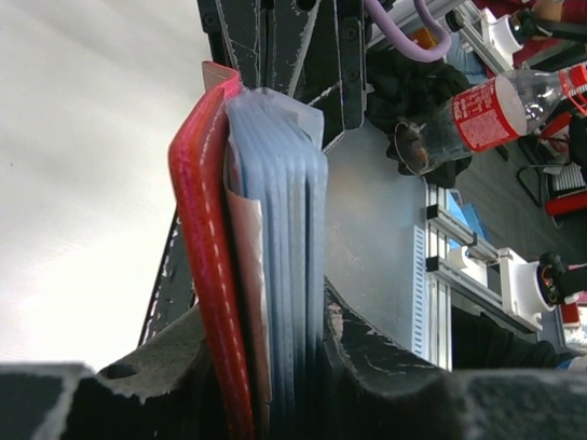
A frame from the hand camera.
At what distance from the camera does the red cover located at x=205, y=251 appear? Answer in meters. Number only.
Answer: 0.072
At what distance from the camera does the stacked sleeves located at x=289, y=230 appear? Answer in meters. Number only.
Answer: 0.077
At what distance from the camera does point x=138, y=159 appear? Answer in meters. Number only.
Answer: 0.525
